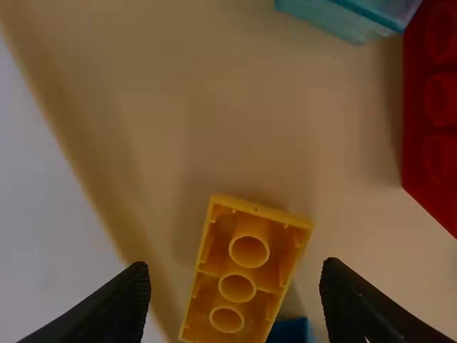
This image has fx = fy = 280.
> The translucent teal block at (350, 14): how far in front of the fingers, along the direction the hand points?
0.8 centimetres
> does the gripper need to shift right to line up with the red block at (435, 136)
Reply YES or NO.
YES
> How big is the sideways gap from the hand to the translucent teal block at (350, 14), and which way?
right: 2.8 centimetres
> Where is the orange-yellow block at (247, 269) left-right relative to the gripper fingers, and how far?
right: 0.4 centimetres
> Find the depth of the red block at (435, 136).
7.5 centimetres
